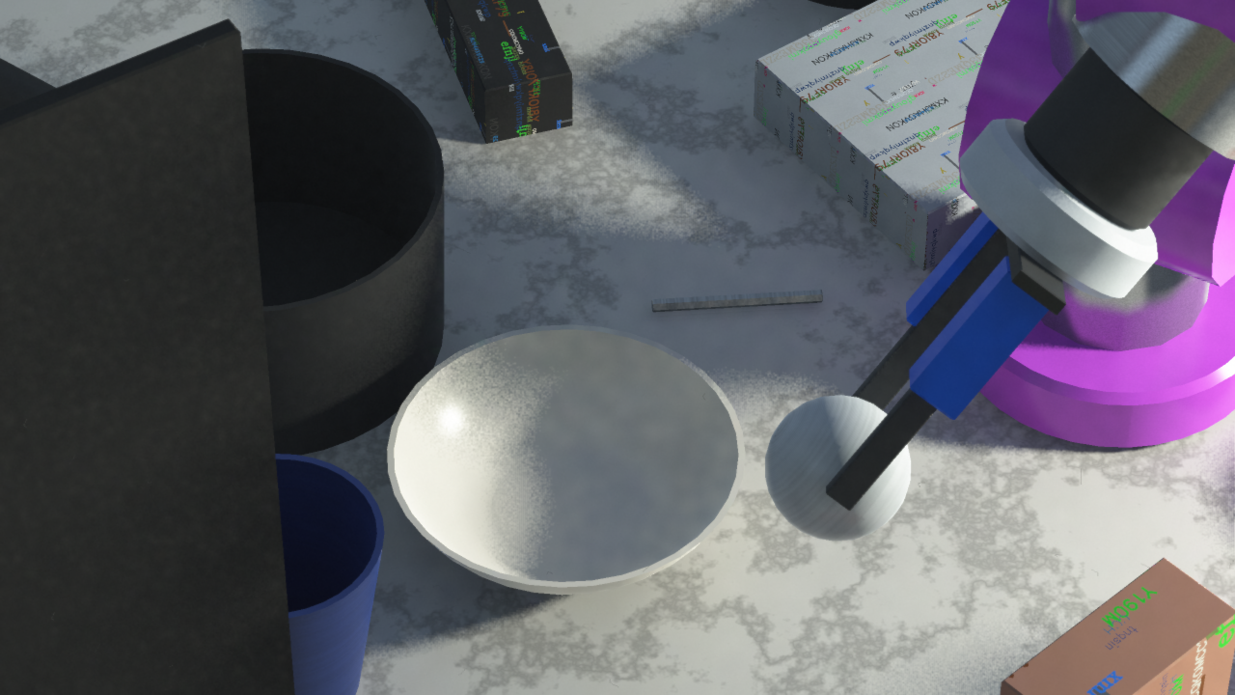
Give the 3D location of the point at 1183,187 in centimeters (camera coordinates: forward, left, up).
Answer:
(176.7, -23.8, 6.7)

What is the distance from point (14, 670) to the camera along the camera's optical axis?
1488 millimetres

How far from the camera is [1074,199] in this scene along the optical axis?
4.963ft

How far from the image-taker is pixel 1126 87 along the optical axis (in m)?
1.504

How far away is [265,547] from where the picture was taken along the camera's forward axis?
1.524 metres

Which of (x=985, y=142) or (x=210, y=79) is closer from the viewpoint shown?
(x=210, y=79)

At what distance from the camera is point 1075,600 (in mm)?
1811

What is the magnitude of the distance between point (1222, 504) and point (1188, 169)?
0.361 m

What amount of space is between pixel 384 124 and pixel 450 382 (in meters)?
0.135

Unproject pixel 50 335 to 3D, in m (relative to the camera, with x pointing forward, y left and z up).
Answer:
(1.391, 0.187, 0.004)

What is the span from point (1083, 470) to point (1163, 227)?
0.137 meters

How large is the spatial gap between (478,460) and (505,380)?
0.039 m

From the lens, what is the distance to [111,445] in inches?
56.77

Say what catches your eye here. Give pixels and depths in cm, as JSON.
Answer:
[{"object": "bowl", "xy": [565, 458], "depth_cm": 186.3}]

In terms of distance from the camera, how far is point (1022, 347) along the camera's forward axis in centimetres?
186.9

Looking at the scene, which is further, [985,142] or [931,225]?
[931,225]

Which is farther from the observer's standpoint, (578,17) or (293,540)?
(578,17)

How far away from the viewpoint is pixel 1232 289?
6.215 ft
